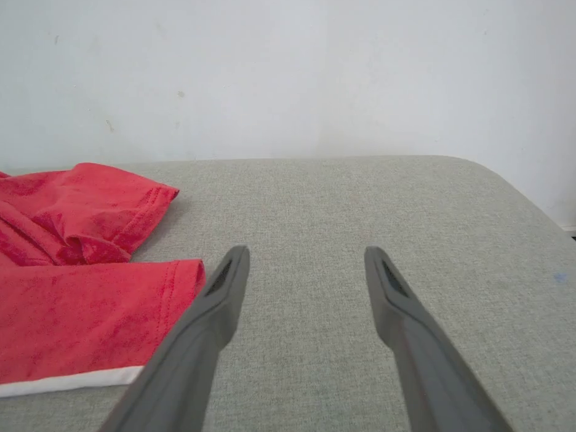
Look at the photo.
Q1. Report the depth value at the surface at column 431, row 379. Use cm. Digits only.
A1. 5.9

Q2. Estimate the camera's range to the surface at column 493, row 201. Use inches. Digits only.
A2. 12.8

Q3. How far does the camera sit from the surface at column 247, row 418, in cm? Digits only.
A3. 15.5

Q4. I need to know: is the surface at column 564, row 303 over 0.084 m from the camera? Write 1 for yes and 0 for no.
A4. 1

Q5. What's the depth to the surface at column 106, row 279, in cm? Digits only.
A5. 19.6

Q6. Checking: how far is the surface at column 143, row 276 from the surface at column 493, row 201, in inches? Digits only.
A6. 13.9

